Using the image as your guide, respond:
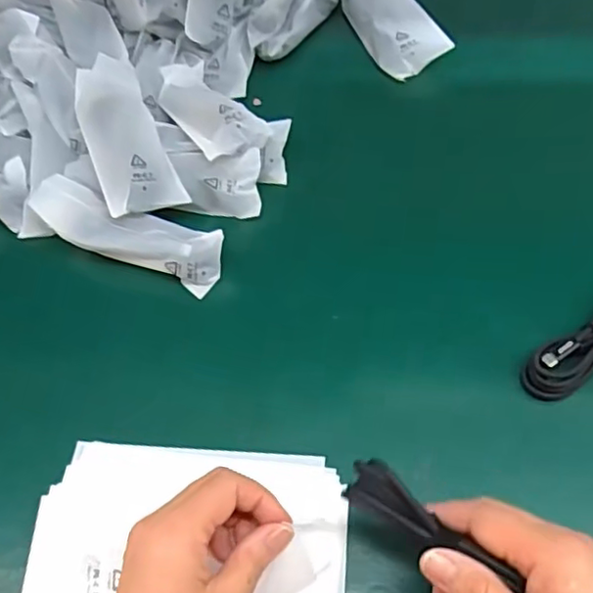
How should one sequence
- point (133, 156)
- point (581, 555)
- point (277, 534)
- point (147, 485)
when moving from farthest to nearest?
point (133, 156) > point (147, 485) > point (277, 534) > point (581, 555)

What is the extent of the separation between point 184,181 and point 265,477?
0.756 ft

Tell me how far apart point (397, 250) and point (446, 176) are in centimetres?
7.8

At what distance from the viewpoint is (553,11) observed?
2.016ft

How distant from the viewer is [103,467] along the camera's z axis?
391 millimetres

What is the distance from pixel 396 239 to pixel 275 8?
0.747ft

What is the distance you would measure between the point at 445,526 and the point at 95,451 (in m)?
0.224

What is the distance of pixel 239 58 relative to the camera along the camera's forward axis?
1.833 ft

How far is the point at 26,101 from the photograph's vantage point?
1.722 feet

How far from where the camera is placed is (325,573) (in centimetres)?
35.0

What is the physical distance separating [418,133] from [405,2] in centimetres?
12.3

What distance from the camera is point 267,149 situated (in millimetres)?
496

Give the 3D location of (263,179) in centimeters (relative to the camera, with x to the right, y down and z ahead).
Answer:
(-2.7, -9.5, 50.4)

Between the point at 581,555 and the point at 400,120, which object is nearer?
the point at 581,555

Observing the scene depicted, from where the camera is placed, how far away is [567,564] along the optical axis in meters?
0.267

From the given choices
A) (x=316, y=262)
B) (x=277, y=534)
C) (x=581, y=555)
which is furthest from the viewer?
(x=316, y=262)

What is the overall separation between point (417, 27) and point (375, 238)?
191 millimetres

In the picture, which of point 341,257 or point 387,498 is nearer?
point 387,498

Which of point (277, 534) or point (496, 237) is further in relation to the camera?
point (496, 237)

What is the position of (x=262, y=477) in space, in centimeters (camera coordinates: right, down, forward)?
(-2.1, 11.0, 38.0)

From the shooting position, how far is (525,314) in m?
0.544

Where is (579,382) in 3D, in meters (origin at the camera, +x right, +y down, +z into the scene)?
(0.179, 0.054, 0.395)

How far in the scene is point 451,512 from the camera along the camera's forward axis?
30.7 centimetres
